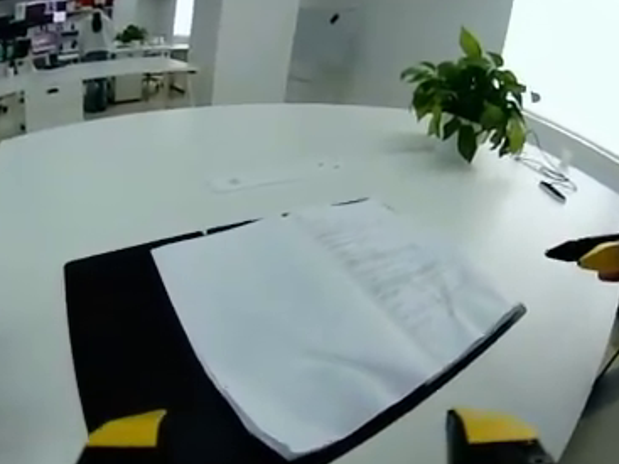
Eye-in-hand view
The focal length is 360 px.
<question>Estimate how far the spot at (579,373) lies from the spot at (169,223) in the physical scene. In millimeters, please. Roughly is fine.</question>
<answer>565 mm.</answer>
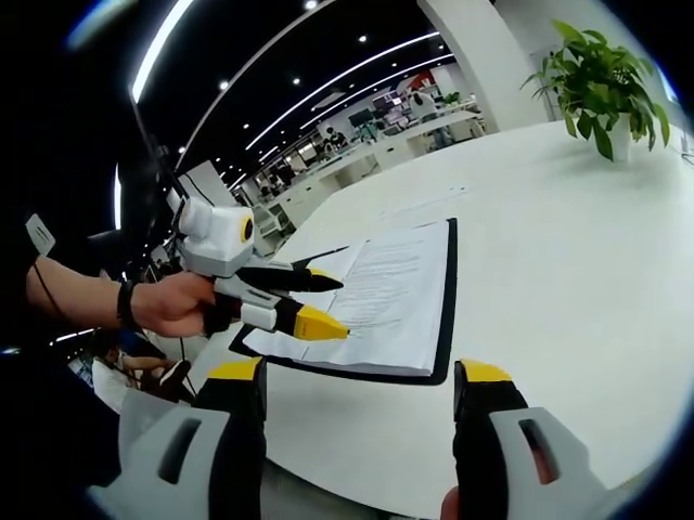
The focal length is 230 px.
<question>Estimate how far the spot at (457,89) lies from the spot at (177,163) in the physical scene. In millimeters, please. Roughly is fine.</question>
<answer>7528 mm.</answer>
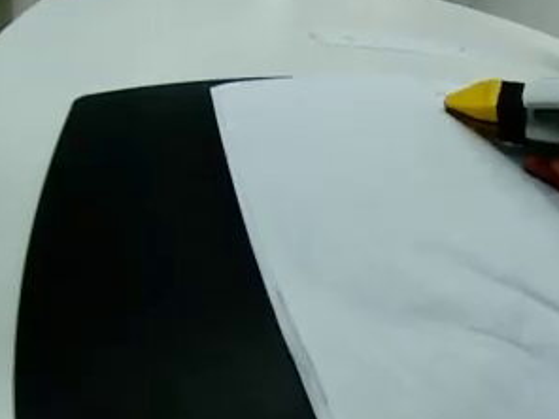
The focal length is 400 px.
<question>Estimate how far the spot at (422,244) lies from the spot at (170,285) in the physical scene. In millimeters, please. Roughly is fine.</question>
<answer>117 mm.</answer>
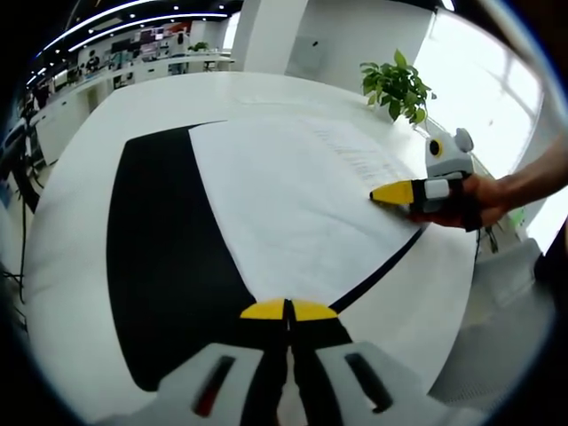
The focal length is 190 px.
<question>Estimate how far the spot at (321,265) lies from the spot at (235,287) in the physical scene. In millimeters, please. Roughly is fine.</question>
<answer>70 mm.</answer>
